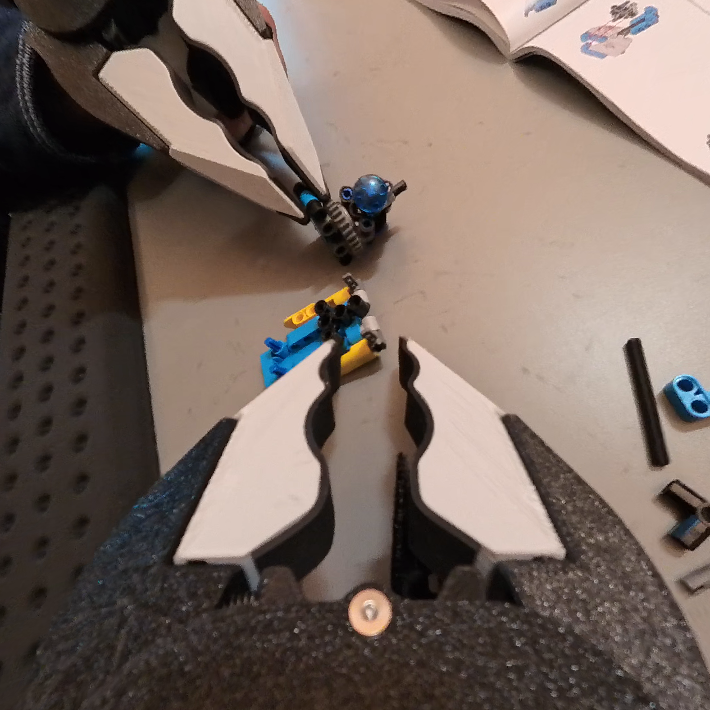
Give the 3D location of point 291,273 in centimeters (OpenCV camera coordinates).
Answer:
(-3.6, -4.6, 21.6)

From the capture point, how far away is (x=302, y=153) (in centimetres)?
17.2

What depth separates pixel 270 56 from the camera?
16.7 cm

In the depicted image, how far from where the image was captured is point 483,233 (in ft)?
0.592

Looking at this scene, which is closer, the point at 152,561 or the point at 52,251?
the point at 152,561

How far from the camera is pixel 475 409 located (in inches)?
3.66

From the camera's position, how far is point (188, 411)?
0.201m

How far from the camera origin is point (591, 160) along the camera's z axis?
6.90 inches

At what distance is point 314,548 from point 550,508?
47mm

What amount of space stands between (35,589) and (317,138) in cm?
29.2

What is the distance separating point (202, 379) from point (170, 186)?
0.178m

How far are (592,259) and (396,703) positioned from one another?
0.172 meters

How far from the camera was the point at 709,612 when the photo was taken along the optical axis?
0.096m

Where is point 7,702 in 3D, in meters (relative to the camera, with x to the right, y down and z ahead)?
(-0.140, 0.141, 0.145)

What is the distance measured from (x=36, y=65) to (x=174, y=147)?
19.0cm

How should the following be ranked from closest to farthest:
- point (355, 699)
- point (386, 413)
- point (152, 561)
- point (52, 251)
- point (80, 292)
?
point (355, 699) → point (152, 561) → point (386, 413) → point (80, 292) → point (52, 251)

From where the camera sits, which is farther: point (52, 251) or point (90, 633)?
point (52, 251)

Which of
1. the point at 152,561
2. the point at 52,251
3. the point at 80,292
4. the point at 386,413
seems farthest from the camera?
the point at 52,251

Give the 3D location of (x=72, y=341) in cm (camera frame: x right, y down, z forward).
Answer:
(-16.7, -0.6, 22.8)

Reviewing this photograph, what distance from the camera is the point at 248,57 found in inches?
6.57

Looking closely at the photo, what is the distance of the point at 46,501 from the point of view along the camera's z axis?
0.600 ft

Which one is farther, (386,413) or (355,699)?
(386,413)

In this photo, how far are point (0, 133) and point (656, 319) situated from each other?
42.1 cm
